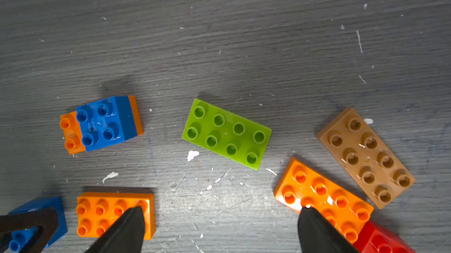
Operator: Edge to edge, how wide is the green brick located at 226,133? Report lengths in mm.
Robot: Somewhere near 31 mm.
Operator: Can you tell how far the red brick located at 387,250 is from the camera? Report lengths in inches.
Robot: 6 in.
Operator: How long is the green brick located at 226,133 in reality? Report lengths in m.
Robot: It measures roughly 0.06 m.
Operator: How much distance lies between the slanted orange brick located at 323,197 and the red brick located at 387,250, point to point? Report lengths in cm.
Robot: Straight line: 5 cm.
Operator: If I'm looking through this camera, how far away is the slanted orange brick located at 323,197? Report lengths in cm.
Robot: The camera is 15 cm from the slanted orange brick located at 323,197.
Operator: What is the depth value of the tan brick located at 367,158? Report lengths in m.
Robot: Around 0.15 m.
